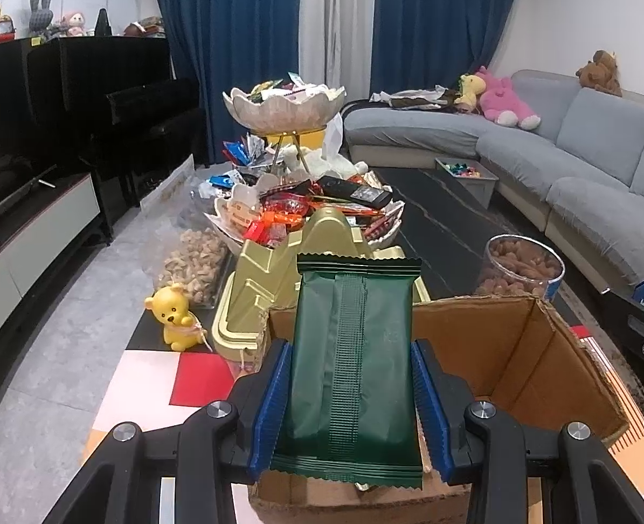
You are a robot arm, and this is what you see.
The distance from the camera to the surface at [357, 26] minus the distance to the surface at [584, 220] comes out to 1.19 m.
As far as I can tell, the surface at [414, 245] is 0.60 m from the camera.
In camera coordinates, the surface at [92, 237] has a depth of 1.42 m.
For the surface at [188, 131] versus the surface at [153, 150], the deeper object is the surface at [188, 131].
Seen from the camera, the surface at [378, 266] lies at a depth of 0.14 m.
